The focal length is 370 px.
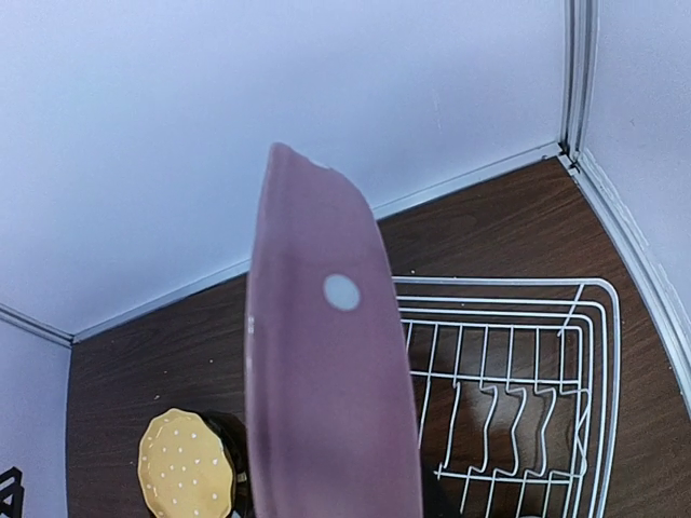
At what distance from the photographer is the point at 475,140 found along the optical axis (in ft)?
1.588

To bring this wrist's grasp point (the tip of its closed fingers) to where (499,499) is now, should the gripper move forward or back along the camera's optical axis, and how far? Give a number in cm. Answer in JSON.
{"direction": "back", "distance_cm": 3.5}

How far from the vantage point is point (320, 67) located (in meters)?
0.363

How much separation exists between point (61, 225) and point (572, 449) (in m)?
0.761

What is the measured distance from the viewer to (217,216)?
20.45 inches

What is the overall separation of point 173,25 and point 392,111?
27.4 cm

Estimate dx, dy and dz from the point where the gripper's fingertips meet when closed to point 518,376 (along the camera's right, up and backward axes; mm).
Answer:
(190, -81, -281)

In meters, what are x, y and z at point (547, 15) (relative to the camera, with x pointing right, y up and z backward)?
(0.235, 0.287, -0.327)

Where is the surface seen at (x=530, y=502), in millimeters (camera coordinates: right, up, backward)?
(193, -264, -299)

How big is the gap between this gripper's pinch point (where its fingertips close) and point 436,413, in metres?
0.336

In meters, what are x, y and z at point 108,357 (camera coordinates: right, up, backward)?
(-0.512, -0.213, -0.638)

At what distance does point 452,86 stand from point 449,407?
15.06 inches

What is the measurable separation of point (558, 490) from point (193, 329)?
0.582 m

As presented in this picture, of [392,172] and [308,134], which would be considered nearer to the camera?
[308,134]

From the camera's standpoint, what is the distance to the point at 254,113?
397mm

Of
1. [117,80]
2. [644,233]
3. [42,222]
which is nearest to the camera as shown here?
[117,80]

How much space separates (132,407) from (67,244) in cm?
31.5

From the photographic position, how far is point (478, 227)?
47.7cm

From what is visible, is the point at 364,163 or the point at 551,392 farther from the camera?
the point at 364,163

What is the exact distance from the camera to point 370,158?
1.591ft

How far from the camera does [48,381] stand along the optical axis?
0.630 metres

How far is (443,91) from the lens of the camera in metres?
0.411

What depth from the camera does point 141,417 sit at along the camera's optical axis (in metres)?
0.537

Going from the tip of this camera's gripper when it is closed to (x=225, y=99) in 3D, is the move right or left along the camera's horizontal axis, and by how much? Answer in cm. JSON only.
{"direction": "left", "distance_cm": 14.4}

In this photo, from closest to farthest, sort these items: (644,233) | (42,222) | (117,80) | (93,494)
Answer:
(117,80) < (644,233) < (42,222) < (93,494)

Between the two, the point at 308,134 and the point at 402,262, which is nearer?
the point at 308,134

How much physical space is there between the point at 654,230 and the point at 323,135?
453 mm
